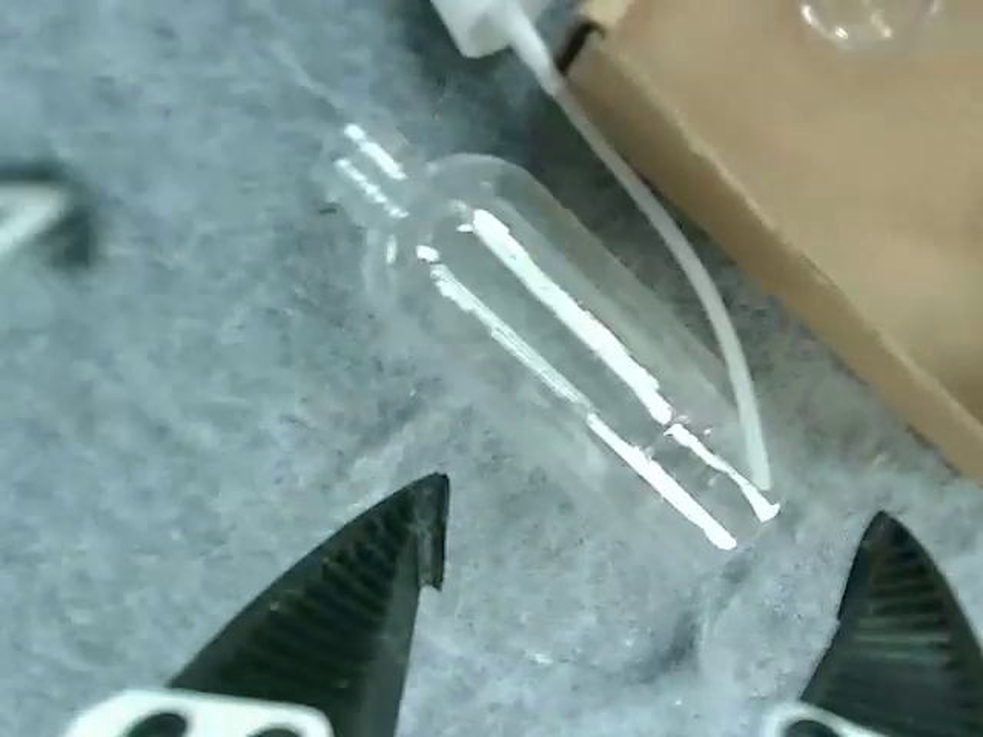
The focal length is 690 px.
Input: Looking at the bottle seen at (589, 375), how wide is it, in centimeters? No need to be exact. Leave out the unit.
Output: 5
